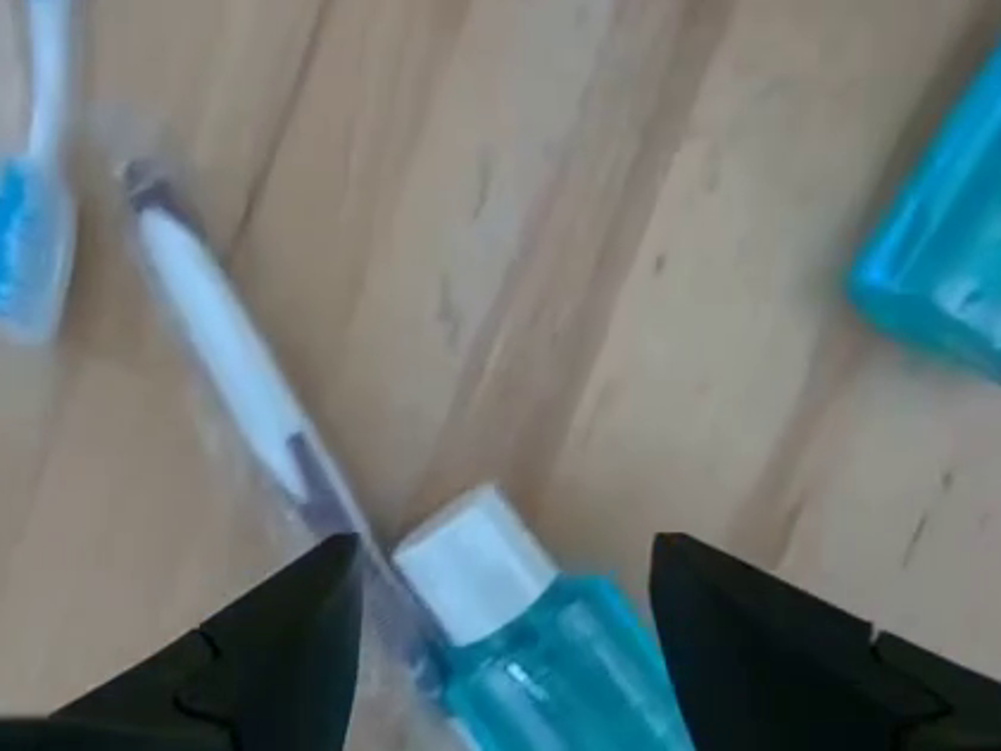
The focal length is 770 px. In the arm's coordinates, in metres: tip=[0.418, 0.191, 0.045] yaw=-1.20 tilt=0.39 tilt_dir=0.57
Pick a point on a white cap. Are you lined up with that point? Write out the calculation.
White cap: pixel (476, 559)
Going straight down, the gripper lands at: (504, 542)
Gap right in the picture ≈ -0.005 m
Gap up in the picture ≈ -0.004 m
Picture right, in the arm's axes = (cos(yaw), sin(yaw)) = (cos(-1.20), sin(-1.20)) = (0.362, -0.932)
Picture up, in the arm's axes = (-sin(yaw), cos(yaw)) = (0.932, 0.362)
Move = gap right * picture right + gap up * picture up = -0.005 * (0.362, -0.932) + (-0.004) * (0.932, 0.362) = (-0.006, 0.003) m
Target = tip + move = (0.418, 0.191) + (-0.006, 0.003) = (0.412, 0.194) m
Distance to move = sqrt((-0.006)^2 + 0.003^2) = 0.007 m
Lined up (within 0.02 m)? 0.007 < 0.02, so yes
